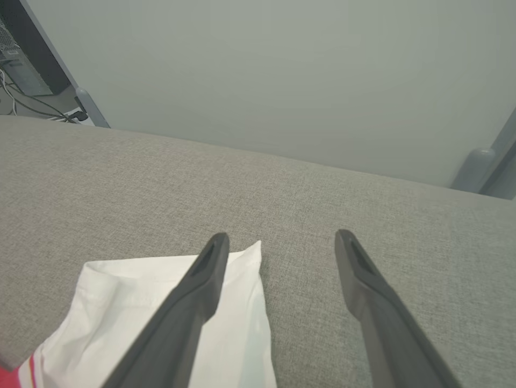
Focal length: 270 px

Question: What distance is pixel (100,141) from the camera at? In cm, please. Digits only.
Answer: 31.8

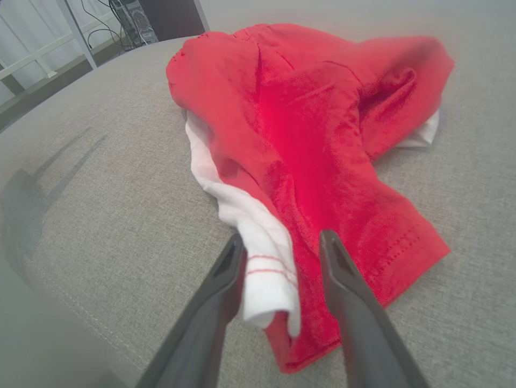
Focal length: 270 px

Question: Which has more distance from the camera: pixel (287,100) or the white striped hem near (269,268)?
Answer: pixel (287,100)

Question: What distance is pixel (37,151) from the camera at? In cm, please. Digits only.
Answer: 36.2

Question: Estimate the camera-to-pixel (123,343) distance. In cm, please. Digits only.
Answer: 16.0

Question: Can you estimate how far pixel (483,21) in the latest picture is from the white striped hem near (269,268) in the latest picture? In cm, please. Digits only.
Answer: 35.4

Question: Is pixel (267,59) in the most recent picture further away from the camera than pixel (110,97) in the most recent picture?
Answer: no

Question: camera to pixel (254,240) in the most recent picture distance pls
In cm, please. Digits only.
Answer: 10.7

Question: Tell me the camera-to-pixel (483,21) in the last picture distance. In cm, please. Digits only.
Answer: 26.3

